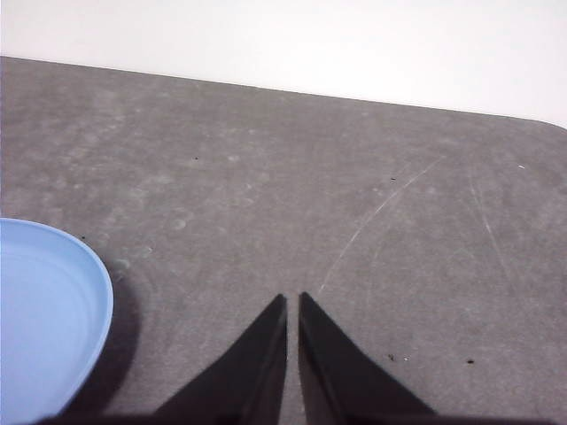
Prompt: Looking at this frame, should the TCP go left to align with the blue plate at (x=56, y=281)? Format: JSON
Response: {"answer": true}

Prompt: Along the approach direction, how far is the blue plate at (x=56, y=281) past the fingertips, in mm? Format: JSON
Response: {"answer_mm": 131}

